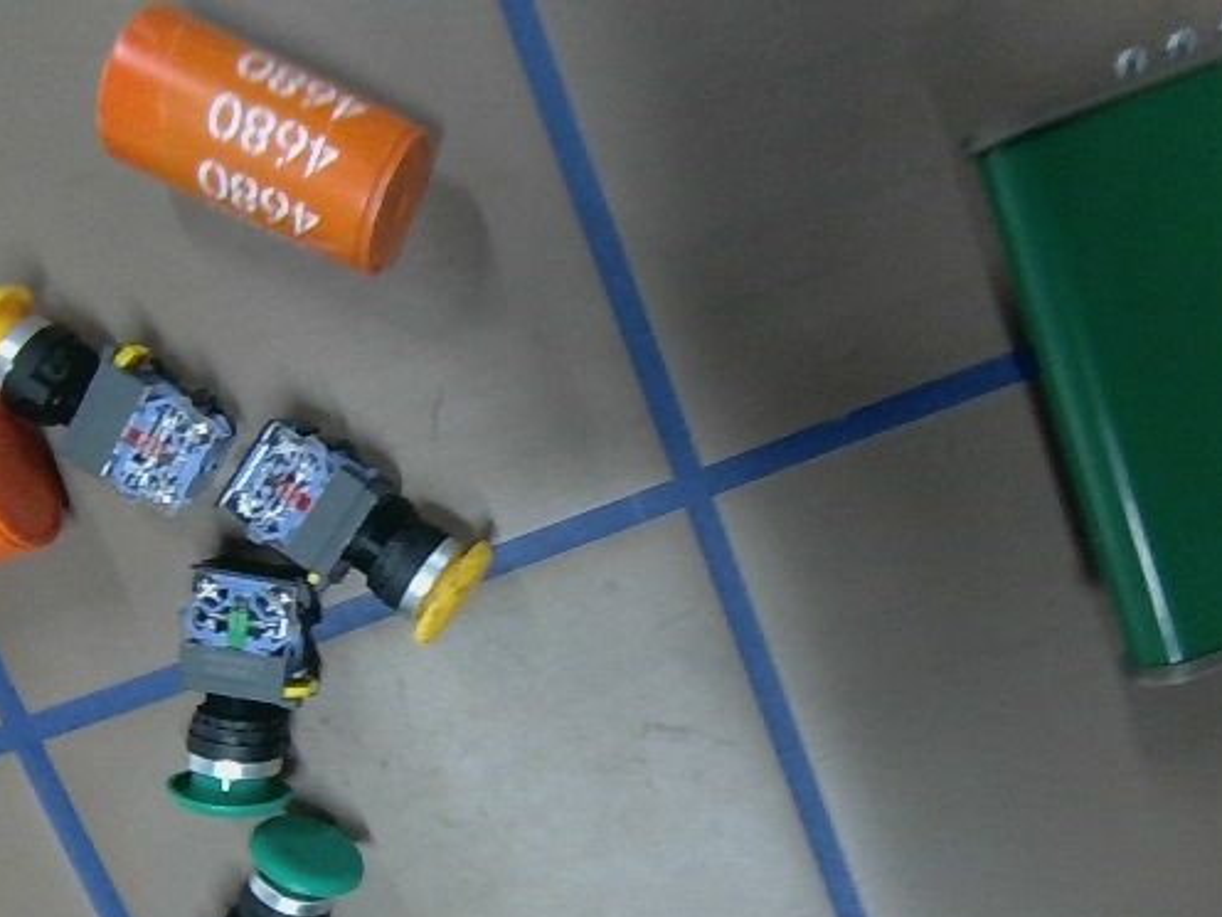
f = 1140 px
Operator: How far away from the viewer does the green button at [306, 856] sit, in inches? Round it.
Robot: 14 in
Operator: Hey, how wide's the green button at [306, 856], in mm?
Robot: 35 mm
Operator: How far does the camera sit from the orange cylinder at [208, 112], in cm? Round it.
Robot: 30 cm
